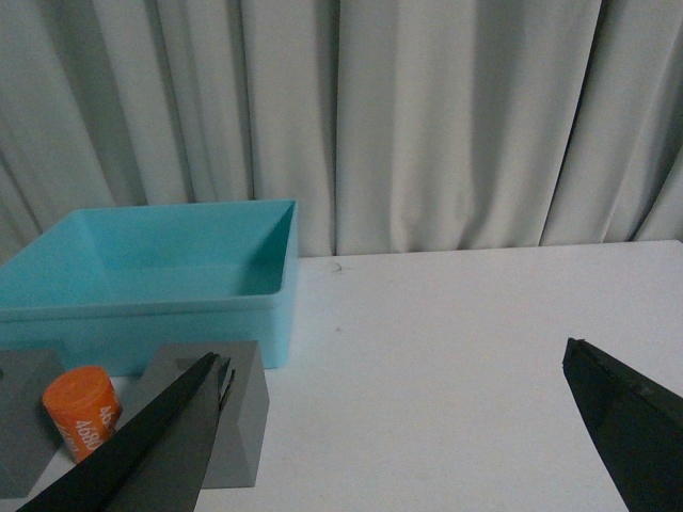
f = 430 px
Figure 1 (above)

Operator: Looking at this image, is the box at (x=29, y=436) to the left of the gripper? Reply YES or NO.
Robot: YES.
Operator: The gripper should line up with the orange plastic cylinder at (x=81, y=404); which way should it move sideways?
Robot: Left.
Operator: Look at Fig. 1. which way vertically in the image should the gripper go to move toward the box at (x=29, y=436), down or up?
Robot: Down.
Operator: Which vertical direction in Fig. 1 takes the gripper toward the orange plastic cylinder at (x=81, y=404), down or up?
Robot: Down.
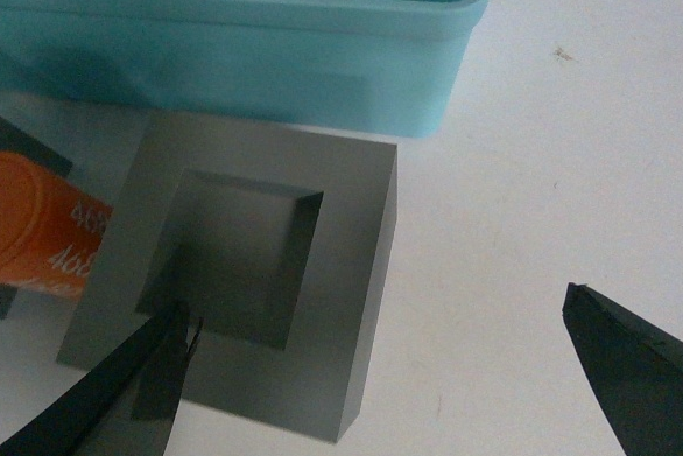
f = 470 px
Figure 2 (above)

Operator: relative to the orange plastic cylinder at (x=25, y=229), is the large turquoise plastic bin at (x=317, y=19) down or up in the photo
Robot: Up.
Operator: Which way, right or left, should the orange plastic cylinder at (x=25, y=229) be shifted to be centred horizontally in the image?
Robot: Right.
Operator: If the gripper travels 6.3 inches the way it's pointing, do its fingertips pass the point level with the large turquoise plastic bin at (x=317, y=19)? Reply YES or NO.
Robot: YES.
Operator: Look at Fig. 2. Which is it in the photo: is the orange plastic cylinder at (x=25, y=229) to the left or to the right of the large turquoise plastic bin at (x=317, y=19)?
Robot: Left.
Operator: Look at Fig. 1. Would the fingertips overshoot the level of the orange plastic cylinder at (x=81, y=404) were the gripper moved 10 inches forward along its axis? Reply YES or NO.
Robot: YES.
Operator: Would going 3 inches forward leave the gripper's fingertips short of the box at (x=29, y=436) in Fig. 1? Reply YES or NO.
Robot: YES.
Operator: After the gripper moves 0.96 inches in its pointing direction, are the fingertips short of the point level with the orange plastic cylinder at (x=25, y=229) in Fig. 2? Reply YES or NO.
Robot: YES.
